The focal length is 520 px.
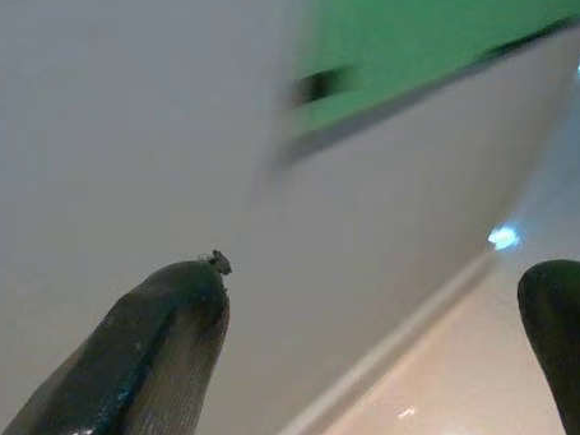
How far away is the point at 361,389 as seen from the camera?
3.067 ft

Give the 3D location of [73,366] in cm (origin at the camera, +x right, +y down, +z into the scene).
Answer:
(-2.7, 1.9, 6.6)

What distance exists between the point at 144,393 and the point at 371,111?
0.351 meters

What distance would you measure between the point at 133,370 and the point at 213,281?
0.027 meters

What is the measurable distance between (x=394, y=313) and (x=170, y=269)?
2.579 ft

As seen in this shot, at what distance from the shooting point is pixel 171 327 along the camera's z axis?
0.243ft

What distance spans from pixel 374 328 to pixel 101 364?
74.7 cm

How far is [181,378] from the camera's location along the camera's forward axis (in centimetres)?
7.8

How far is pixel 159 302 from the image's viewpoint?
7.6cm

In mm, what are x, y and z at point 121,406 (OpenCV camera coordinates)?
(-20, 22, 62)

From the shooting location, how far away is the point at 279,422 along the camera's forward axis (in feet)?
2.365

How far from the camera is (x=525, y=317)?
0.096 m

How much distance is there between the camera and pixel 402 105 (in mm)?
419

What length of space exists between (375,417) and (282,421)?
278mm

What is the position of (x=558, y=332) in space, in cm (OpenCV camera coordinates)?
(4.5, 1.9, 8.2)

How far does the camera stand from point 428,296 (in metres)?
1.021

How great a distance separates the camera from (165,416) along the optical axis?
0.073 meters
